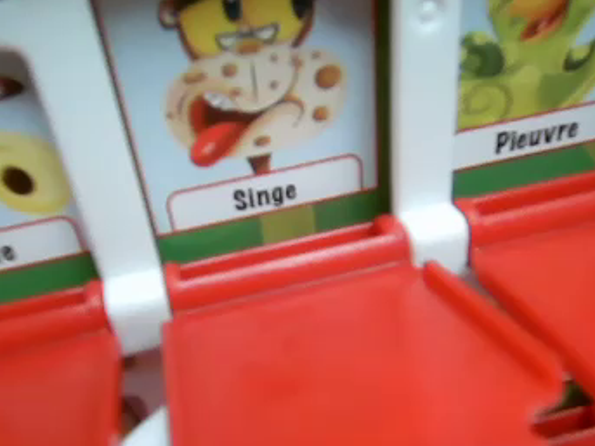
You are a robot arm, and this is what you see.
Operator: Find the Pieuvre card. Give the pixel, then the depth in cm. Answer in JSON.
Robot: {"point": [555, 18], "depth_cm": 6.4}
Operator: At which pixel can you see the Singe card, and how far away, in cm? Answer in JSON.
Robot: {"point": [261, 70], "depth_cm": 5.9}
